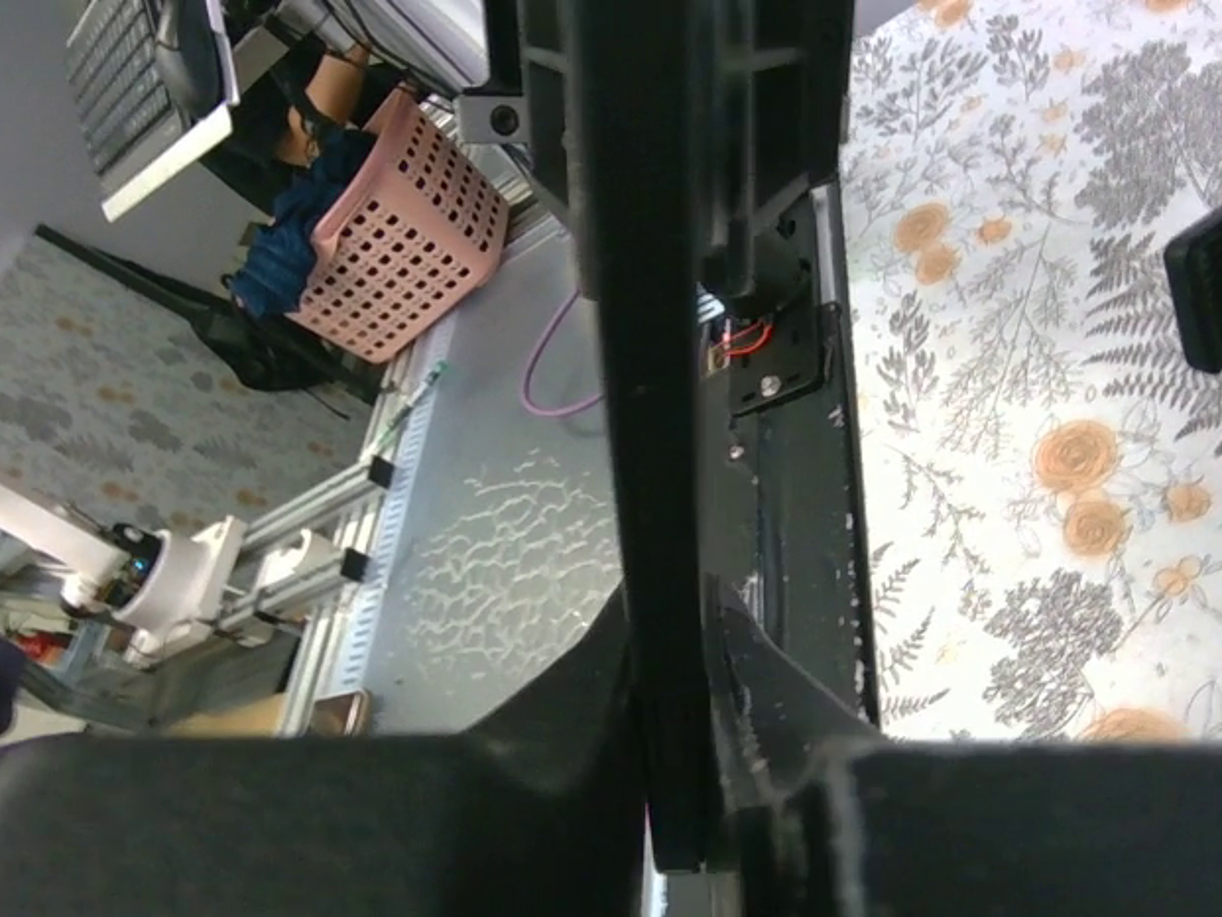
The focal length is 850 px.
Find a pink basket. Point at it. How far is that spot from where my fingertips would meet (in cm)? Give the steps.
Where the fingertips would meet: at (680, 587), depth ≈ 14.9 cm
Pink basket: at (408, 237), depth ≈ 88.6 cm
Forward = object depth - fingertip depth = 88.6 - 14.9 = 73.7 cm
Right of the fingertips ≈ -28.8 cm
Down from the fingertips ≈ -27.4 cm
Distance = √(forward² + right² + down²) = √(73.7² + (-28.8)² + (-27.4)²) = 83.7 cm
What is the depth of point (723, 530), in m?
0.539
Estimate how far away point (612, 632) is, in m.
0.109
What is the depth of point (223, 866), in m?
0.031
